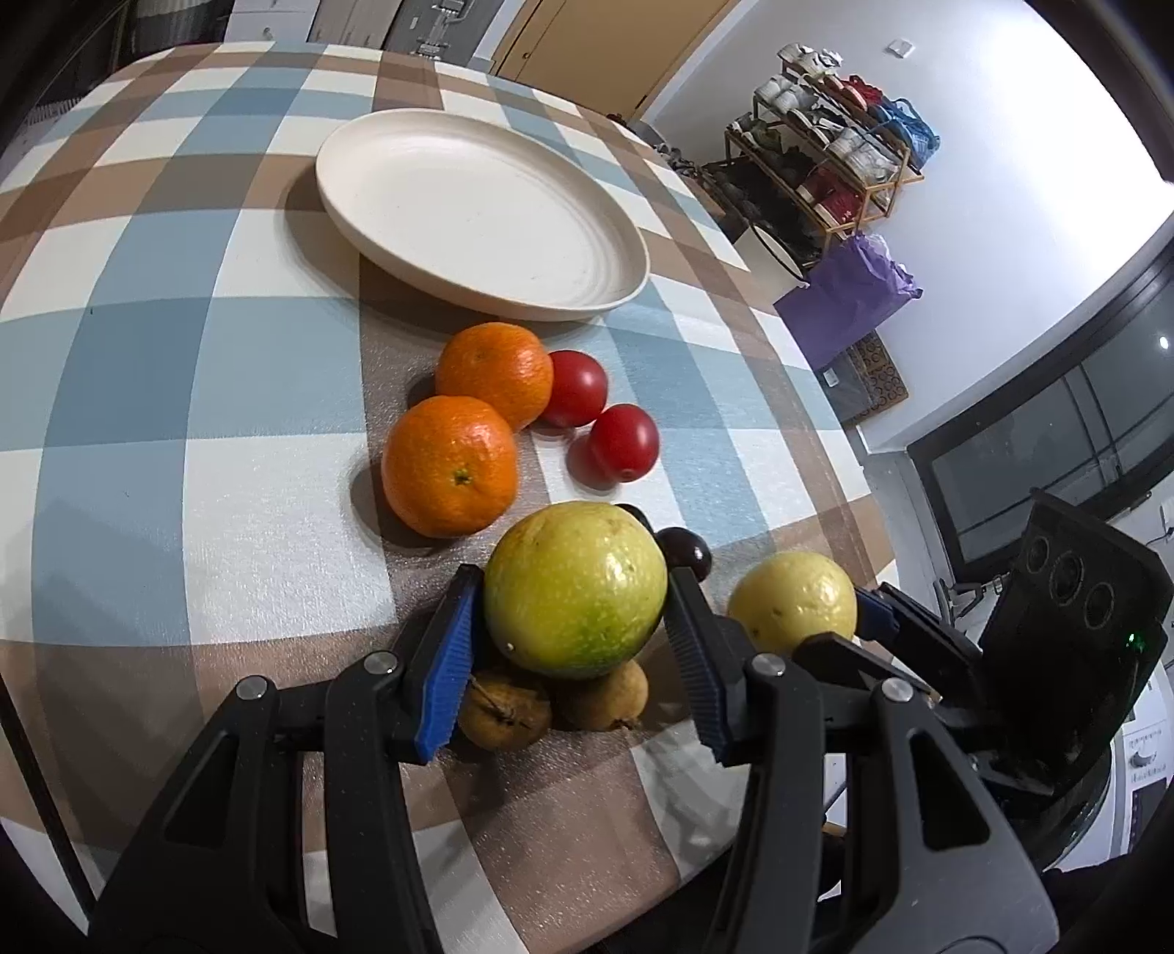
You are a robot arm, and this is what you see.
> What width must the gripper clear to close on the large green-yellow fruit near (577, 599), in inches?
1.8
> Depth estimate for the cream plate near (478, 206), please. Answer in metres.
0.229
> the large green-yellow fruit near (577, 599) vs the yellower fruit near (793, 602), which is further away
yellower fruit
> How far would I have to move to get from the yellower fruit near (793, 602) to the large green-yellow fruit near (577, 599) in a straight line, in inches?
2.9
